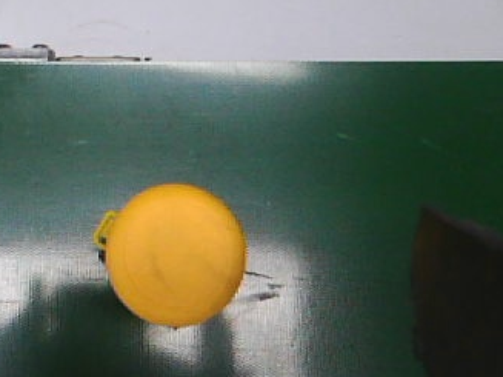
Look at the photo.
Width-wise, the yellow button comes in at 1.3 inches.
Seen from the camera, the yellow button lies at a depth of 6.8 inches.
